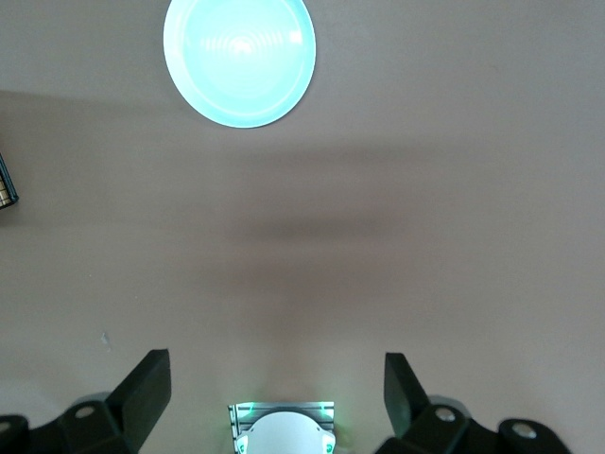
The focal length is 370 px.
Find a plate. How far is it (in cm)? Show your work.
Pixel: (240, 56)
Opposite edges: (166, 63), (314, 63)
Size in the image = 314 - 166 = 148 px
Actual size: about 18.3 cm
Depth = focal length * actual size / size in the image = 370 * 18.3 / 148 = 45.8 cm
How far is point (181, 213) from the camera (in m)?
0.542
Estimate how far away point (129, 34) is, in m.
0.455
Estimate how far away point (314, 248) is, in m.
0.563
